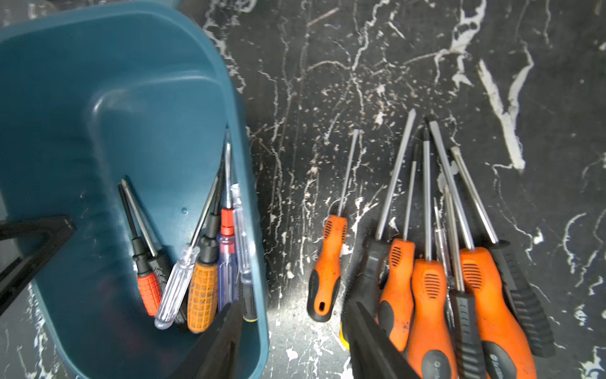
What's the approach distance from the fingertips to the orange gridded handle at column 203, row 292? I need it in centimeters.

6.8 cm more.

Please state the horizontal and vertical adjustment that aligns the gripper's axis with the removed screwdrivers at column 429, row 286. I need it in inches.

It's 3.8 in right and 1.5 in down.

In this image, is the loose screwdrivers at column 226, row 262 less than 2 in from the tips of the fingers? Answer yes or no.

No

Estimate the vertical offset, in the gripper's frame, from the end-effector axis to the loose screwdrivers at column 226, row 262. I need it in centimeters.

It's 4.6 cm down in the gripper's frame.

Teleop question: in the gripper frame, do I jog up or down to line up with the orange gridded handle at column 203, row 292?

The gripper should go down.

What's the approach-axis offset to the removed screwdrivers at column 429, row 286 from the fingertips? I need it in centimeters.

That'd be 4.8 cm.

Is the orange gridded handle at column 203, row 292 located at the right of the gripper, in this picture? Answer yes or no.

No

